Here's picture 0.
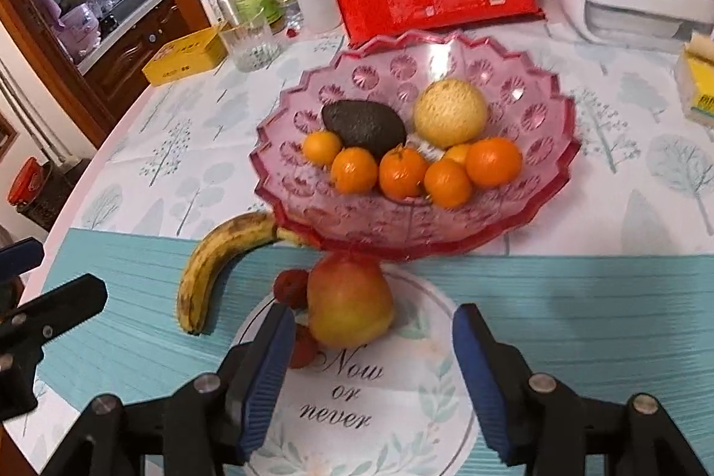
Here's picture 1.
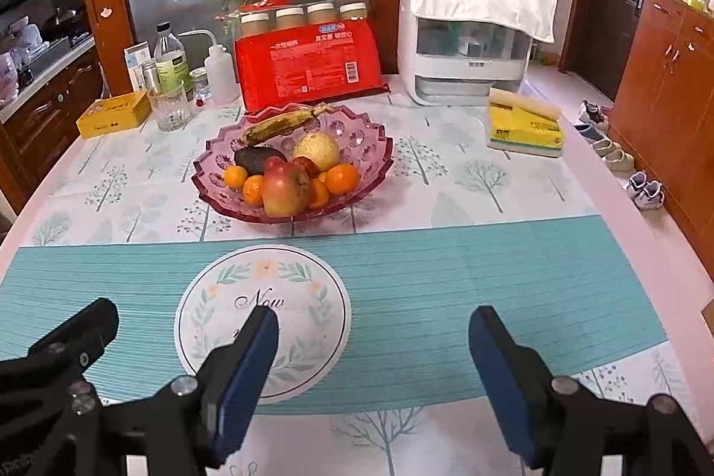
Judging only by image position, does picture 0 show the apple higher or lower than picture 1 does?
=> Lower.
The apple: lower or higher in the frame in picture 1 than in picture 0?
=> Higher.
